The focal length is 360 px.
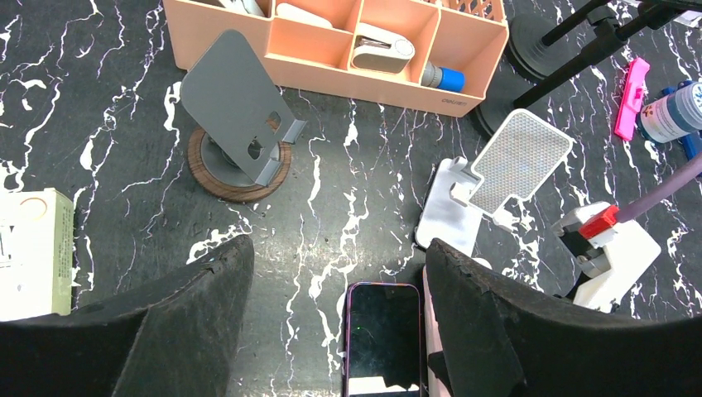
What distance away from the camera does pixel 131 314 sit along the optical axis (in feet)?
0.22

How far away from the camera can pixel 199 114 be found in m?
0.23

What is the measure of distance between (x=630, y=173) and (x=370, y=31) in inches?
16.93

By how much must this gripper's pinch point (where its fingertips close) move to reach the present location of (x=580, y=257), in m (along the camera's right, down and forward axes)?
(0.148, 0.017, 0.069)

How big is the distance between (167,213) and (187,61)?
14.6 centimetres

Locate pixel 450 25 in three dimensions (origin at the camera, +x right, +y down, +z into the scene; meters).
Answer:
(0.111, -0.185, 0.372)

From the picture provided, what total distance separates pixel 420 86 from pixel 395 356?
0.27m

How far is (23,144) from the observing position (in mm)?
288

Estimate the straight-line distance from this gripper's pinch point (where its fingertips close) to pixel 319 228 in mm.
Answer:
196

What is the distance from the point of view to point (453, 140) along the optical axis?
1.392 ft

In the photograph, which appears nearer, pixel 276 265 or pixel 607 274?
pixel 607 274

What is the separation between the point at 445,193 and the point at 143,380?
14.03 inches

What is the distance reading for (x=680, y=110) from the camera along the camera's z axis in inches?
19.46

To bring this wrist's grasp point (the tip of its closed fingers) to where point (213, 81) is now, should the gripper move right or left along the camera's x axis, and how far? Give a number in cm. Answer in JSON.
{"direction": "left", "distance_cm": 8.2}

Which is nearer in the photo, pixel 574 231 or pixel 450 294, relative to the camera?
pixel 450 294

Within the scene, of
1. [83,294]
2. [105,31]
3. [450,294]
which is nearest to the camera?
[450,294]

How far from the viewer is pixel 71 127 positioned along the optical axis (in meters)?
0.30

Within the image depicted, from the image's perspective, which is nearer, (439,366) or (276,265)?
(439,366)

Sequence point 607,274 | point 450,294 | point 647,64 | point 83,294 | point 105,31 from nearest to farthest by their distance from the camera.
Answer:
point 450,294, point 607,274, point 83,294, point 105,31, point 647,64

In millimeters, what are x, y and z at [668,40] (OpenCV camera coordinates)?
(582, -290, 636)

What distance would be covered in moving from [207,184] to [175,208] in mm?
33

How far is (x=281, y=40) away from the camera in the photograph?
34.6cm

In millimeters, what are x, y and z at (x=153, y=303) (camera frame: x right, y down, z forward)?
(-42, 22, 77)

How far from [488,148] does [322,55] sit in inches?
7.42

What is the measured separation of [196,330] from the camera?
0.09 metres

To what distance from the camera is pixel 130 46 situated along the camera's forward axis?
336mm

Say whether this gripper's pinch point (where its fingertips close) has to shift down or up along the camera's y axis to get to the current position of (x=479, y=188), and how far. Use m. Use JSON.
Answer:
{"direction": "up", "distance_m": 0.030}
